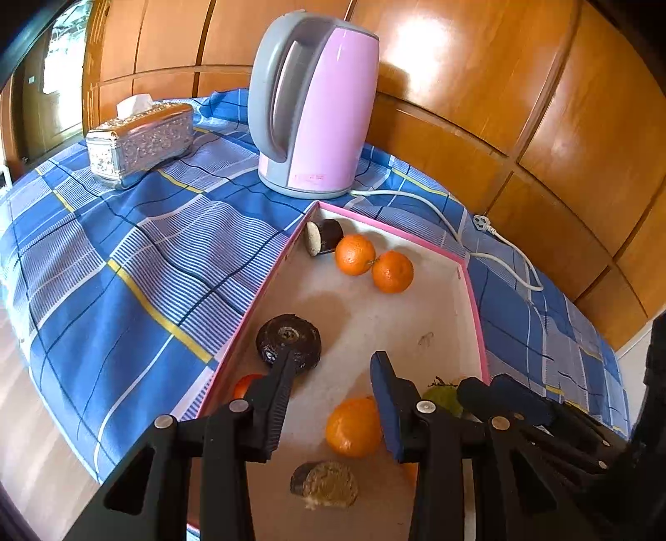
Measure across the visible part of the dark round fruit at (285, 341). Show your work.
Physical size ≈ 4.4 cm
Edges: (258, 332), (321, 353)
Size in pixels = √((321 − 258)² + (353 − 332)²) = 66 px
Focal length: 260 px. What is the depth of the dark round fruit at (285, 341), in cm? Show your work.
Depth = focal length × physical size / size in pixels = 260 × 4.4 / 66 = 17.3 cm
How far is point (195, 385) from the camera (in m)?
0.141
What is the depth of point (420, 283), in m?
0.268
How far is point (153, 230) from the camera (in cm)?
21.4
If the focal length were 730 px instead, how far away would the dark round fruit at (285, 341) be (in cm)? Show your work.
Depth = focal length × physical size / size in pixels = 730 × 4.4 / 66 = 48.7 cm
